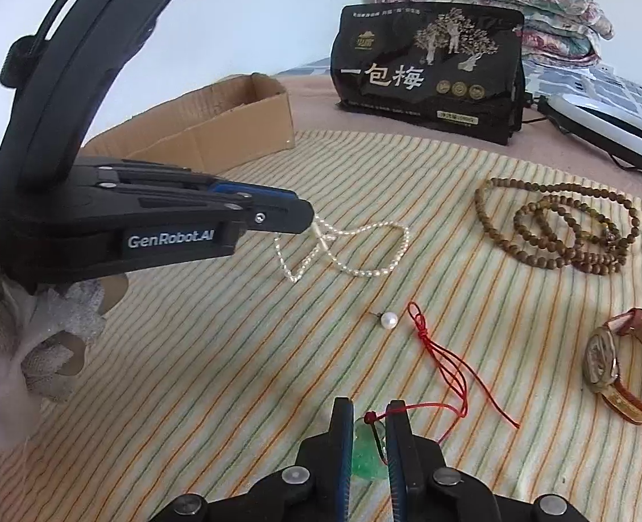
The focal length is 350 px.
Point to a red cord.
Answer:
(444, 365)

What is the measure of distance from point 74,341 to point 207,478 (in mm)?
86

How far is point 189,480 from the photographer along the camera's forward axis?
12.9 centimetres

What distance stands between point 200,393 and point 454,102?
35.5 centimetres

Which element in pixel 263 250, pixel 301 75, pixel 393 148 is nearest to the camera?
pixel 263 250

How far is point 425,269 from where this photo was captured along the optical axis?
0.197m

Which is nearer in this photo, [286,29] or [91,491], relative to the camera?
[91,491]

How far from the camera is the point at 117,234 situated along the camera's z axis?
8.8 cm

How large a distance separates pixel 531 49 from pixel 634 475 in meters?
1.140

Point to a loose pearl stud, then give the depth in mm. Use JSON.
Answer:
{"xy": [390, 320], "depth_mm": 171}

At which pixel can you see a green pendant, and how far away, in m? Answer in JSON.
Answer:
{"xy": [364, 454], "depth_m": 0.111}

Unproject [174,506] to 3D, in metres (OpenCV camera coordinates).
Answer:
(-0.035, 0.053, 0.060)

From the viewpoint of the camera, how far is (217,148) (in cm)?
32.5

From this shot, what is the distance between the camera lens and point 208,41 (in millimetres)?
640

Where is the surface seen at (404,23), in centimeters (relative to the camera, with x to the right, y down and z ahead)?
(8.5, -28.8, 33.8)

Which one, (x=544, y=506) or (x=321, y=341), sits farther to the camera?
(x=321, y=341)

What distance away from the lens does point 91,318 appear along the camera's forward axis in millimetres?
123

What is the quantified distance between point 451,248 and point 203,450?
0.588 feet

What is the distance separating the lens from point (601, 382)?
4.57 inches

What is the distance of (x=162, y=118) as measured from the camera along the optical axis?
42.3cm

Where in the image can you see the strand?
[361,256]
